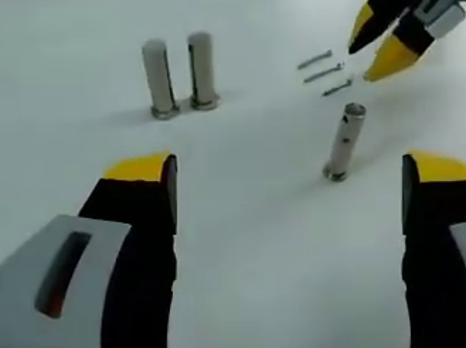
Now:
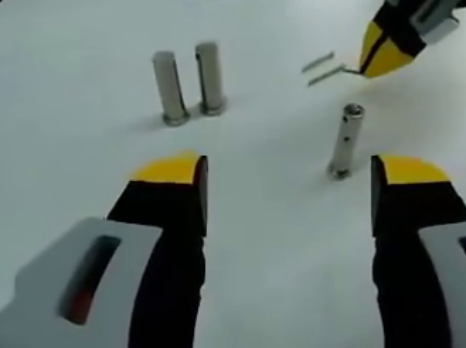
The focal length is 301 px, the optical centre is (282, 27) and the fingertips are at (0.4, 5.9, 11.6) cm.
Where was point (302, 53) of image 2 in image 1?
[298, 50]
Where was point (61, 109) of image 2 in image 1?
[48, 97]
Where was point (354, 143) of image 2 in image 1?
[353, 145]
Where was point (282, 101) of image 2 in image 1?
[276, 98]
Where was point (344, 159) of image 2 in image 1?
[342, 160]
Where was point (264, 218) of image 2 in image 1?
[253, 219]
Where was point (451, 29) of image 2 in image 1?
[457, 19]
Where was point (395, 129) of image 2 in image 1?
[397, 131]
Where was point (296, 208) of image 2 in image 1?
[288, 210]
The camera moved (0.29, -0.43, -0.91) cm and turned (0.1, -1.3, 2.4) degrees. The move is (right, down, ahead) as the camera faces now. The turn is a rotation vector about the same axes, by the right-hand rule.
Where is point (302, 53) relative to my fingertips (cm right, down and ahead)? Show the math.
In image 1: (298, 50)
Lens distortion: small
With the camera's turn undone = (298, 50) rotated by (-0.1, 1.3, -2.4) degrees = (306, 50)
Shift in x = 306 - 302 = 4 px, too small to triangulate
Depth ≈ 36.1 cm
Right of the camera = (x - centre x) * depth / focal length = (302 - 282) * 36.1 / 301 = 2.4 cm
Down from the camera = (y - centre y) * depth / focal length = (53 - 27) * 36.1 / 301 = 3.1 cm
Offset = (right, down, depth) - fingertips = (2.4, 3.1, 36.1) - (0.4, 5.9, 11.6) = (2.0, -2.8, 24.5) cm
Between the fingers? no
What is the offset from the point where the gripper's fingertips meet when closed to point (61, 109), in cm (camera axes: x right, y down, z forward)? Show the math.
In image 1: (48, 97)
Lens distortion: too large to triangulate
Depth ≈ 23.6 cm
Right of the camera ≈ -22.4 cm
Down from the camera ≈ 8.4 cm
Offset = (right, down, depth) - fingertips = (-22.4, 8.4, 23.6) - (0.4, 5.9, 11.6) = (-22.8, 2.5, 12.0) cm
Between the fingers? no
